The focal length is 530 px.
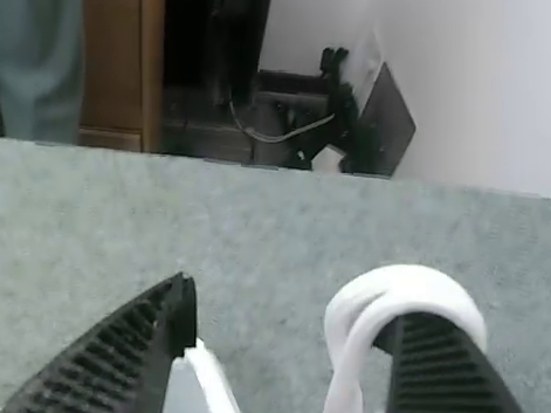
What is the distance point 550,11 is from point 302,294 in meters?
0.679

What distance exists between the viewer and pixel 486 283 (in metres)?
0.394

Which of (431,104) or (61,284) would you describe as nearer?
(61,284)

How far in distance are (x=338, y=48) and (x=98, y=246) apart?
1.440m

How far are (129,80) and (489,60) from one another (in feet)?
2.466

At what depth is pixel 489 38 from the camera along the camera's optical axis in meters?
0.951

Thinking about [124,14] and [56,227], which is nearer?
[56,227]

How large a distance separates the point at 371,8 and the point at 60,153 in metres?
1.293

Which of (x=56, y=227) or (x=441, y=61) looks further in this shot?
(x=441, y=61)

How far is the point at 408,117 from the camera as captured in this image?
1.242m

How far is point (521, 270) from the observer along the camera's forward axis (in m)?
0.408

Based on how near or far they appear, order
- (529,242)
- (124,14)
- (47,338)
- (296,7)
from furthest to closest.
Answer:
(296,7)
(124,14)
(529,242)
(47,338)

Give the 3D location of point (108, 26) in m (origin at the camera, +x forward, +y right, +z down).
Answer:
(1.091, -0.353, -0.381)

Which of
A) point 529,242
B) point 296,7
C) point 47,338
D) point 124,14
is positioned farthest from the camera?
point 296,7

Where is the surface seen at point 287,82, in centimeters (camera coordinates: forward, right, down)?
(165.1, 3.6, -38.7)

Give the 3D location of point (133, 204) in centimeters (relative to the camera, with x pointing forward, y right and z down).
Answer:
(38.6, -10.5, -0.2)

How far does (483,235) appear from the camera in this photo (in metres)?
0.424

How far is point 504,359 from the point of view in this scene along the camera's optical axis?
1.175 feet

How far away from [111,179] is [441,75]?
0.882 meters

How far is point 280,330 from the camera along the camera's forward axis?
340 millimetres

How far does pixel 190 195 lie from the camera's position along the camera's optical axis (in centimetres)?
40.0

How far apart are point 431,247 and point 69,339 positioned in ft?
0.858

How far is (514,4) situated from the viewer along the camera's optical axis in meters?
0.890
